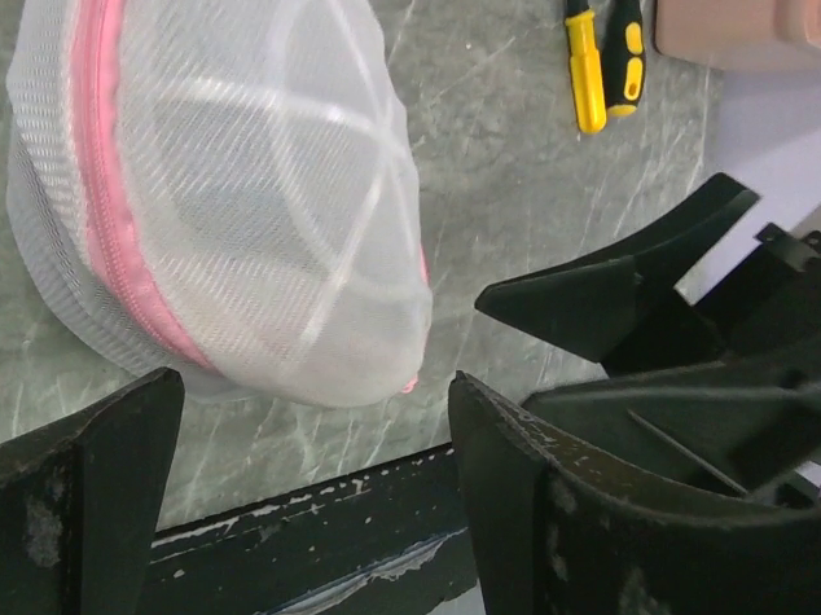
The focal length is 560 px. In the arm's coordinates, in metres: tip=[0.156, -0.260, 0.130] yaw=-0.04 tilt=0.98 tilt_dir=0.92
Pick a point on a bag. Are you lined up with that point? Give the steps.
Bag: at (214, 188)
Going straight down, the gripper lands at: (144, 323)
Offset right in the picture ≈ -0.024 m (measured parallel to the ground, though from here the point appears right of the landing spot)
Offset up in the picture ≈ 0.049 m
Picture right, in the arm's axes = (cos(yaw), sin(yaw)) = (cos(-0.04), sin(-0.04)) = (0.999, -0.040)
Picture up, in the arm's axes = (-sin(yaw), cos(yaw)) = (0.040, 0.999)
Move = offset right × picture right + offset up × picture up = -0.024 × (0.999, -0.040) + 0.049 × (0.040, 0.999) = (-0.022, 0.050) m
Goal = tip + move = (0.156, -0.260) + (-0.022, 0.050) = (0.134, -0.210) m
Length of the move = √((-0.022)² + 0.050²) = 0.055 m
Lined up (within 0.02 m)? 0.055 ≥ 0.02, so no
